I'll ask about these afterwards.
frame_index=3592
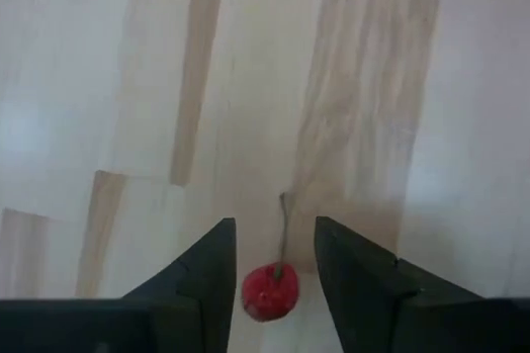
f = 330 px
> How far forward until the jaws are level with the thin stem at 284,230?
22 mm
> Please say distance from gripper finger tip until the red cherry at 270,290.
25 mm
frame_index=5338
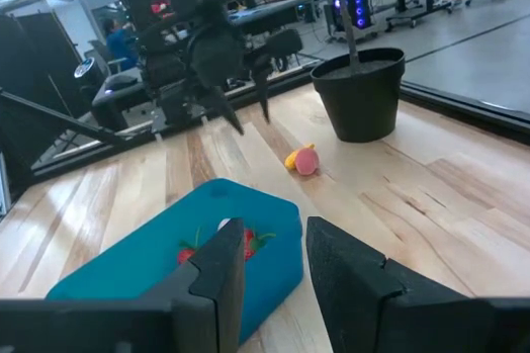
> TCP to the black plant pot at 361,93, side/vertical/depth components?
right by 133 mm; up by 4 mm; forward by 319 mm
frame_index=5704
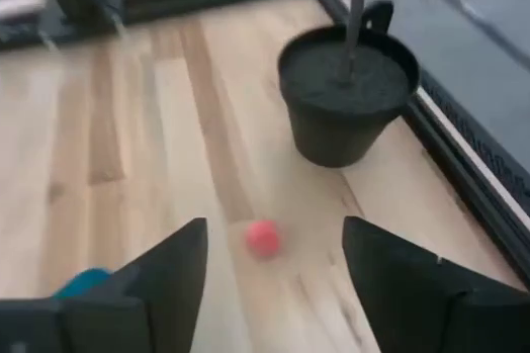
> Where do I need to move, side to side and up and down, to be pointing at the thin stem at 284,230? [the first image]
right by 6 mm; down by 13 mm
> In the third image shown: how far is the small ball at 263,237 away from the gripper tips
188 mm
